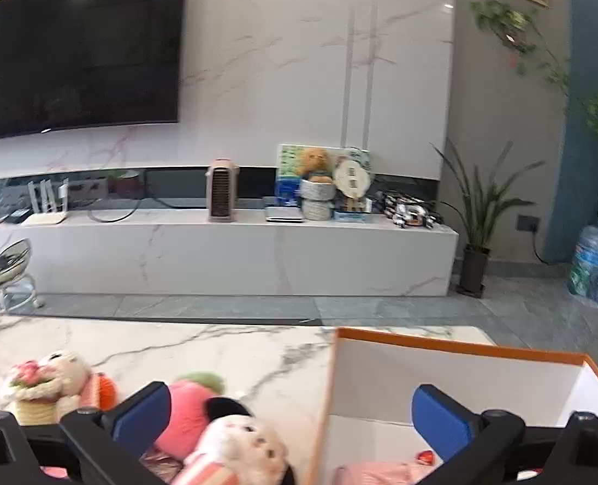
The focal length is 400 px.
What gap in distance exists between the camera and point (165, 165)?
1721mm

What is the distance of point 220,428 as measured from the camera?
30.9cm

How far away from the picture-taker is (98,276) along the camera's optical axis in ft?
5.093

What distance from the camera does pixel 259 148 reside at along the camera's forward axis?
5.752ft

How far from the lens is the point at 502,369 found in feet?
1.224

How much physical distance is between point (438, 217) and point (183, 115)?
3.983 ft

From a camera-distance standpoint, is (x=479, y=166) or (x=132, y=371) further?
(x=479, y=166)

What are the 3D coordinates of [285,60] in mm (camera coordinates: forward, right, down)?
(1647, -56, -785)

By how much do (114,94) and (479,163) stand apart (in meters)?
1.718

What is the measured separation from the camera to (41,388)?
0.297 m

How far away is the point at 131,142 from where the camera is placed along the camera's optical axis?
1669 mm

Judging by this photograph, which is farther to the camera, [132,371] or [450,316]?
[450,316]

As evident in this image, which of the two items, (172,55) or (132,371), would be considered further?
(172,55)

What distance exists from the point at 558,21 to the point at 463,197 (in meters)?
1.271

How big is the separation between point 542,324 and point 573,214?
0.904 m

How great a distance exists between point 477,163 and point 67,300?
6.581 feet

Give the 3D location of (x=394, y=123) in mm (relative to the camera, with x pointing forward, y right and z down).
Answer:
(1782, 430, -549)

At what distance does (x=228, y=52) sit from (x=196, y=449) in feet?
5.436

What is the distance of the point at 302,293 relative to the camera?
5.511 ft

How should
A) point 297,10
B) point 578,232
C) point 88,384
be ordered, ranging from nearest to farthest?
point 88,384
point 297,10
point 578,232

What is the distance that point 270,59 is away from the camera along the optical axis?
5.377 ft

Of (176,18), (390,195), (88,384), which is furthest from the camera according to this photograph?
(390,195)

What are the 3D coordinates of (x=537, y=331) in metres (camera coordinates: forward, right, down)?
(1.503, 1.016, 0.351)
